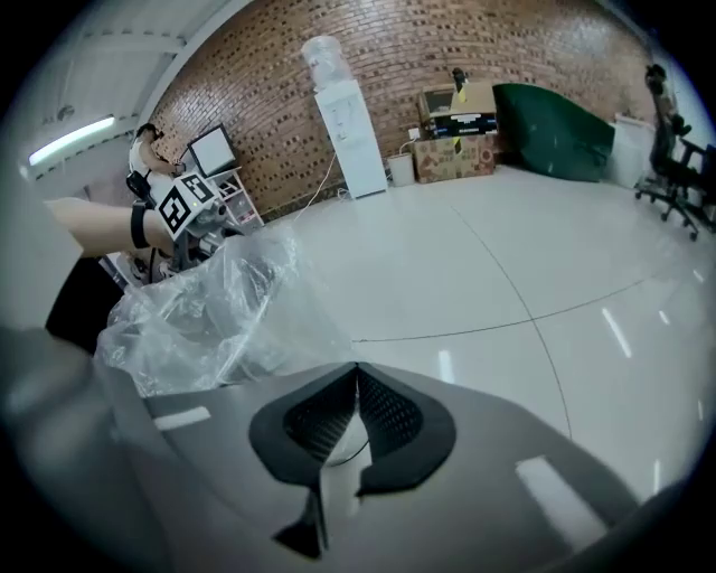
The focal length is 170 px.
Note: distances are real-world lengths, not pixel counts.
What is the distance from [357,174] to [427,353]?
1.300m

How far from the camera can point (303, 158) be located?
1.463 meters

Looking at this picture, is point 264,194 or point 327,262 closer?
point 327,262

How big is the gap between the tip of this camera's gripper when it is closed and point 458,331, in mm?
319

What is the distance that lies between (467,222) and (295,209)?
1.811 meters

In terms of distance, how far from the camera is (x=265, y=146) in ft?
4.484

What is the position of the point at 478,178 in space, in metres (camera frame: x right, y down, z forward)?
(0.887, -0.759, 0.987)

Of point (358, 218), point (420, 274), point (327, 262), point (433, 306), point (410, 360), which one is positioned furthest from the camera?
point (358, 218)

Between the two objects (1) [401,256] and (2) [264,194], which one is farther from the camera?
(2) [264,194]

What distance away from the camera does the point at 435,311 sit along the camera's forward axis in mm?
383

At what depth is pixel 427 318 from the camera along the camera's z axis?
377 mm

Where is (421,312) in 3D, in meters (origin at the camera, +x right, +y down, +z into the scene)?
(0.152, 0.079, 0.394)

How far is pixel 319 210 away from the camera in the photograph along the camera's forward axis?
4.640 feet

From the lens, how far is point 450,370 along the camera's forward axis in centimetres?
27.7

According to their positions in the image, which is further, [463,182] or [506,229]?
[463,182]

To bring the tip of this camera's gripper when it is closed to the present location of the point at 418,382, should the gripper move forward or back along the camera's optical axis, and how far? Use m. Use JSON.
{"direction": "back", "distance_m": 0.026}

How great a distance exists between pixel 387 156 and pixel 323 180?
0.691m

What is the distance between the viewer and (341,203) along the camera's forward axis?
1.363m

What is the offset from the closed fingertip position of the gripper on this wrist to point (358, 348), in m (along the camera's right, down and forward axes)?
(0.007, 0.105, 0.270)

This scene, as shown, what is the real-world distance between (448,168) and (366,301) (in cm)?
124.4

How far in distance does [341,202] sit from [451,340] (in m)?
1.393

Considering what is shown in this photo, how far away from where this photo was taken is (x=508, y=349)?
25.8 centimetres

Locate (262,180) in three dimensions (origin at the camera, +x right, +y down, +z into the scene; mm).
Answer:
(-1113, -1154, 1631)

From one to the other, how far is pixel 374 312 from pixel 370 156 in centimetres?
118.3

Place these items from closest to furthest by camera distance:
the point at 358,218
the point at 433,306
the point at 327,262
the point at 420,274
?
the point at 433,306 → the point at 420,274 → the point at 327,262 → the point at 358,218

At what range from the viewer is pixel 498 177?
0.933 m

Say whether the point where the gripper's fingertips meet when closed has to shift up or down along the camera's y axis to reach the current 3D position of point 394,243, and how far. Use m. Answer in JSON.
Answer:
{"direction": "up", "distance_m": 0.201}
